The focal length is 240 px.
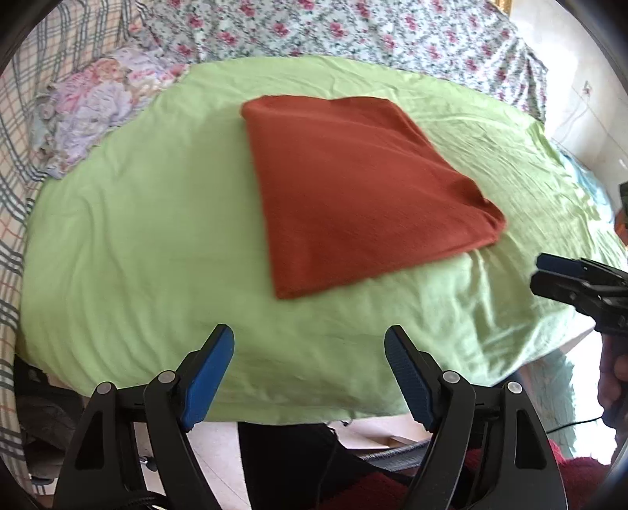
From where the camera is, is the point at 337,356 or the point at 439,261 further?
the point at 439,261

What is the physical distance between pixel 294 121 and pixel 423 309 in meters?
0.257

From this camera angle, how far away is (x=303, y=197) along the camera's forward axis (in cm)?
18.9

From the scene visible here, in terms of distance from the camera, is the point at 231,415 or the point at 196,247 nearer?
the point at 231,415

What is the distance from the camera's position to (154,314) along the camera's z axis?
161mm

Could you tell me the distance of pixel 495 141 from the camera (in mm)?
368

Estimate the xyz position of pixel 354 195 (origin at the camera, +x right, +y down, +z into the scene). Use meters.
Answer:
(0.037, -0.056, 0.194)

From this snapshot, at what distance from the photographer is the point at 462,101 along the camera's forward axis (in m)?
0.451

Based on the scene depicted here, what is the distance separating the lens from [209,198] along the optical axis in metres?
0.232

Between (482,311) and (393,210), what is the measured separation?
0.129 m

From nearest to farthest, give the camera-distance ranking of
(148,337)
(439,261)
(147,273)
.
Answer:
(148,337)
(147,273)
(439,261)

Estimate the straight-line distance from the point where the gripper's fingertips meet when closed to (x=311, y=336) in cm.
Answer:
3.8

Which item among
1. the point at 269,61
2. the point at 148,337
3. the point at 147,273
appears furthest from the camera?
the point at 269,61

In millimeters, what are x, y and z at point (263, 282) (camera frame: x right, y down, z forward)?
(-35, 15, 181)

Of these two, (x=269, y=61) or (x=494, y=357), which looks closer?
(x=494, y=357)

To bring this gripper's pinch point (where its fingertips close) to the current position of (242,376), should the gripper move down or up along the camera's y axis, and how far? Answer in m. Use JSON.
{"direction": "down", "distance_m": 0.045}

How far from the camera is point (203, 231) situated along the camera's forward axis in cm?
20.7

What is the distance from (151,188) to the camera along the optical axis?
0.240 meters

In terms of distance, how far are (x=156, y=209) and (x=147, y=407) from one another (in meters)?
0.227

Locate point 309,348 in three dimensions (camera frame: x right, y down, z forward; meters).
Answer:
(0.000, 0.059, 0.161)

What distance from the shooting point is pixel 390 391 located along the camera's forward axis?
0.518ft

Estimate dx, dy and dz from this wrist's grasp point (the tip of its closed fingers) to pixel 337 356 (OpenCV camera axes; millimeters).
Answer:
(20, 31, 31)

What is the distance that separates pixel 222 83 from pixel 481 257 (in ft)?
1.913

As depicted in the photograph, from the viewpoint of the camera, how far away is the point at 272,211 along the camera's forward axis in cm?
18.3

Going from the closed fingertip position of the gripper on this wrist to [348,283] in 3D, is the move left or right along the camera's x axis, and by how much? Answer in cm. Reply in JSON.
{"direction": "right", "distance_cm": 3.1}

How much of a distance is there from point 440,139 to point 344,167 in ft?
0.953

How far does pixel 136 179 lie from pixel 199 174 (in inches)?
3.98
